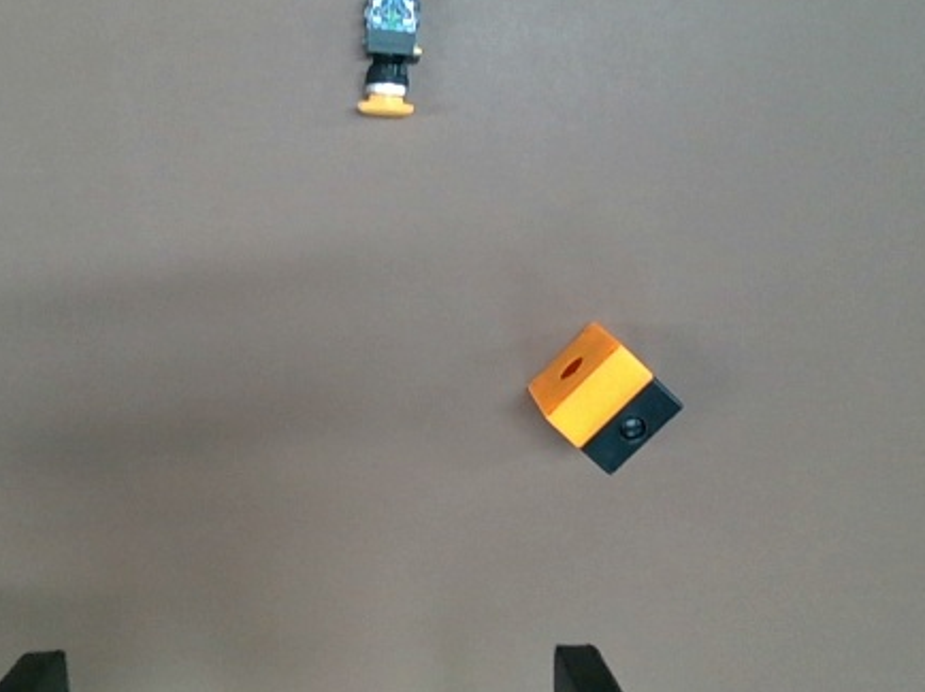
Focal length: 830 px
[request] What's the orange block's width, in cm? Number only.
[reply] 8.9
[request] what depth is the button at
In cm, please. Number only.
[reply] 55.0
